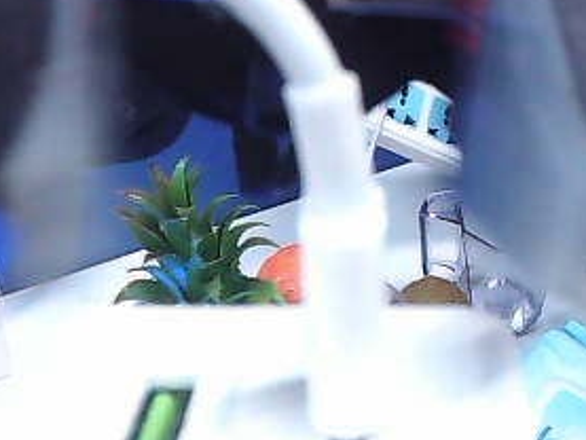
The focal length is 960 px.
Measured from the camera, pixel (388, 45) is 155 millimetres away.
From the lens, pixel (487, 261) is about 698 millimetres away.
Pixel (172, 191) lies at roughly 550 millimetres from the camera.
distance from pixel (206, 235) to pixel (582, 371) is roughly 285 millimetres
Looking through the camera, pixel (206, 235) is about 565 millimetres away.
